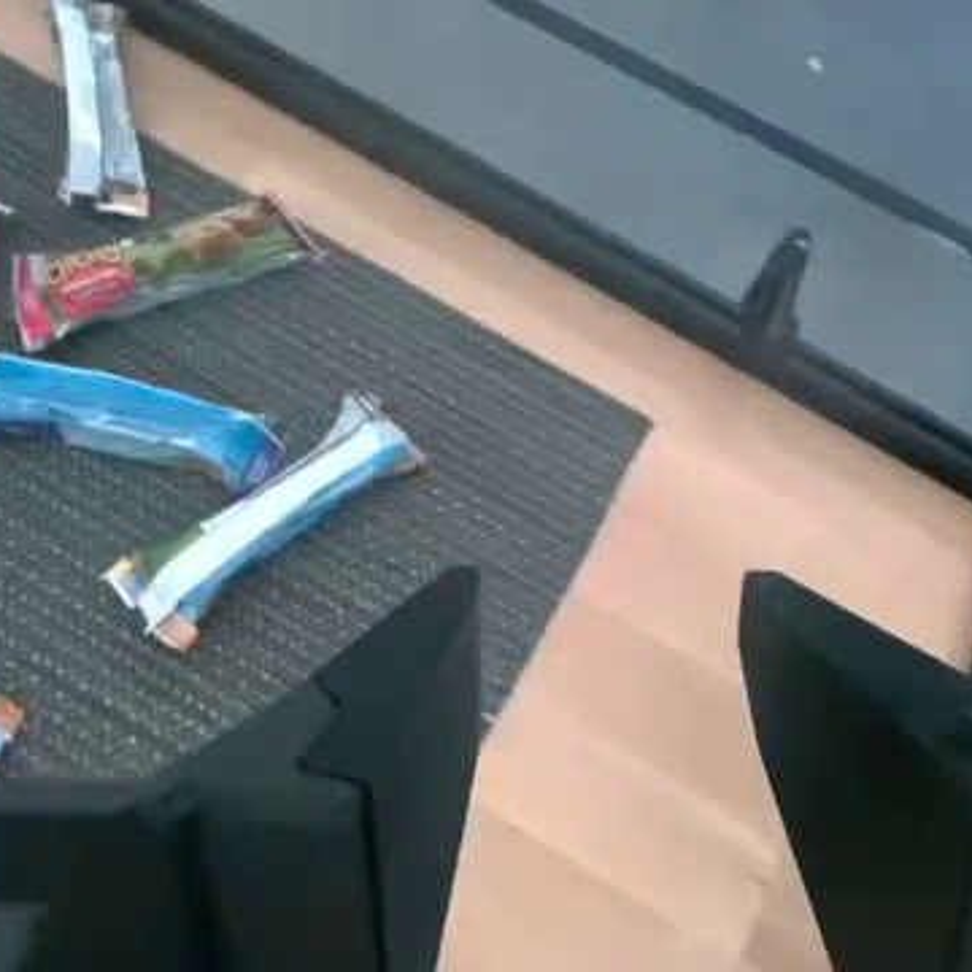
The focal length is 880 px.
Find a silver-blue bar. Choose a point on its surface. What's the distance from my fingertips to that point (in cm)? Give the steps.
Where the fingertips would meet: at (610, 636), depth ≈ 10.9 cm
Silver-blue bar: at (268, 514), depth ≈ 34.3 cm
Forward = object depth - fingertip depth = 34.3 - 10.9 = 23.4 cm
Right of the fingertips ≈ -11.1 cm
Down from the fingertips ≈ -0.8 cm
Distance = sqrt(forward^2 + right^2 + down^2) = sqrt(23.4^2 + (-11.1)^2 + (-0.8)^2) = 25.9 cm
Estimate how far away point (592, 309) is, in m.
0.45
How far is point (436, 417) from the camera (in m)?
0.40
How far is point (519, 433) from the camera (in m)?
0.41
